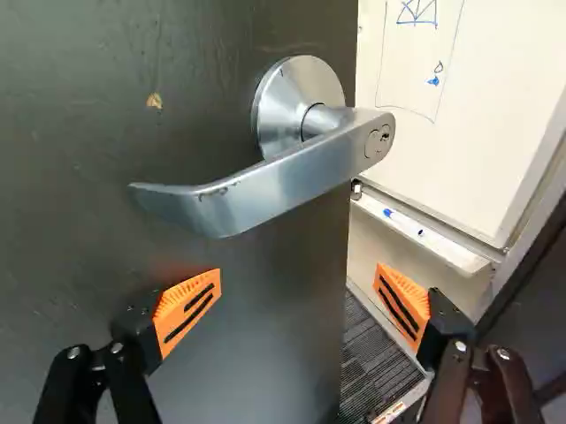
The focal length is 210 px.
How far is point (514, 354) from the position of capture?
0.097 metres

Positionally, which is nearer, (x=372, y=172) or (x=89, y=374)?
(x=89, y=374)

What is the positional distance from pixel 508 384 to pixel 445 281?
75.1cm

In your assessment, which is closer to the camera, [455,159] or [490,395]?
[490,395]

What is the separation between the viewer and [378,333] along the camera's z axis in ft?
3.189

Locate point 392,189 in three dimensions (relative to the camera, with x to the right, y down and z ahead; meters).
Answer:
(0.301, -0.091, 0.619)

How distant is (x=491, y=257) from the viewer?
0.429m

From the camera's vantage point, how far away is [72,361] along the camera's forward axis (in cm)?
9.2

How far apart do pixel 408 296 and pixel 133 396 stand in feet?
0.487

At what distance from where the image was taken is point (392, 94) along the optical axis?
522 mm

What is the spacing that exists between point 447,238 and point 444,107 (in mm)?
289

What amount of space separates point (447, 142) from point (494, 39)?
179mm

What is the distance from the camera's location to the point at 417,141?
1.665 ft

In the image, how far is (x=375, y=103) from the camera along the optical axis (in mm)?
572

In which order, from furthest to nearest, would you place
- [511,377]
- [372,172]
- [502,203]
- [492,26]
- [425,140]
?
[372,172]
[425,140]
[502,203]
[492,26]
[511,377]

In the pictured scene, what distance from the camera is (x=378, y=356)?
2.939 ft

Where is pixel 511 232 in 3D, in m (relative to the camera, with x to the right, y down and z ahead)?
(0.432, 0.024, 0.401)

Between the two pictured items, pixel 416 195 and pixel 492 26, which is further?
pixel 416 195

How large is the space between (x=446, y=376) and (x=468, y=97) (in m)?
0.506

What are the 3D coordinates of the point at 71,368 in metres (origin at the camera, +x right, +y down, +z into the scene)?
(-0.096, 0.065, 0.088)

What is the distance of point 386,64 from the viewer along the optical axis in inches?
19.87

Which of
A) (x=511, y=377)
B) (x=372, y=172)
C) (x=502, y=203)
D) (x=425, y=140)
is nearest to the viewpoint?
(x=511, y=377)

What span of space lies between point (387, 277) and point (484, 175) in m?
0.426
